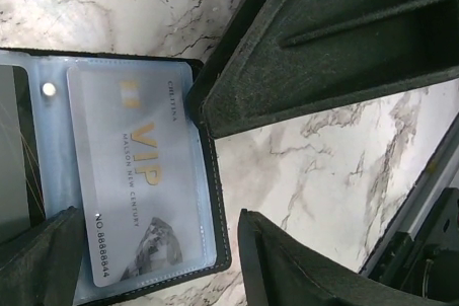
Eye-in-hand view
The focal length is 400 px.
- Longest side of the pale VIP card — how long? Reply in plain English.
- The estimate for the length of the pale VIP card is 8.9cm.
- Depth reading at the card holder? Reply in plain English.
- Seen from the camera, the card holder lies at a depth of 14.6cm.
